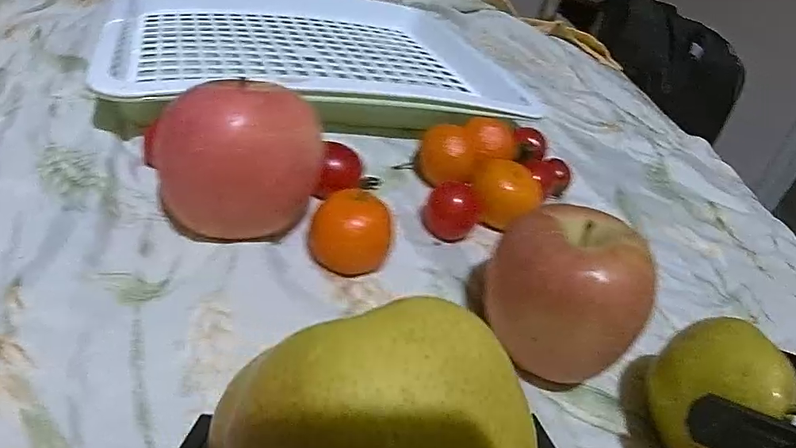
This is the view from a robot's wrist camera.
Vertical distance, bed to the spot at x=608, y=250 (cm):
5.7
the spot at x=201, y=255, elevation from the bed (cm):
0.0
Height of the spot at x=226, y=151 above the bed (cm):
4.3
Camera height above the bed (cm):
14.4
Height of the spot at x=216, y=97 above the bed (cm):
5.6
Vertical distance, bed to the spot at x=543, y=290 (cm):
4.1
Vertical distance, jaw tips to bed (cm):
2.8
